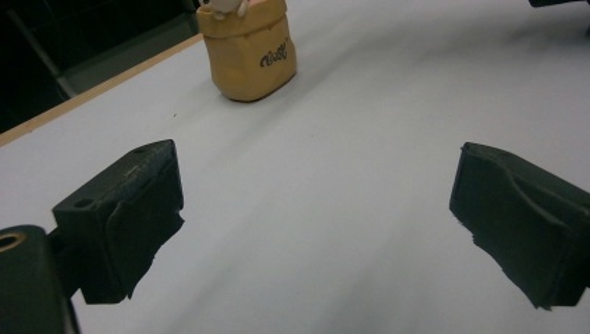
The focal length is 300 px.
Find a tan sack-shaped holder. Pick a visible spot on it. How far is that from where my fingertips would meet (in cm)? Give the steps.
Where the fingertips would meet: pixel (321, 172), depth ≈ 11.2 cm
Tan sack-shaped holder: pixel (251, 48), depth ≈ 25.0 cm
Ahead = object depth - fingertip depth = 25.0 - 11.2 = 13.8 cm
Right of the fingertips ≈ -4.6 cm
Down from the fingertips ≈ -10.1 cm
Total distance = sqrt(ahead^2 + right^2 + down^2) = sqrt(13.8^2 + (-4.6)^2 + (-10.1)^2) = 17.7 cm
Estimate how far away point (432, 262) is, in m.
0.142
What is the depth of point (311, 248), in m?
0.160
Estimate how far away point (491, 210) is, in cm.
7.6
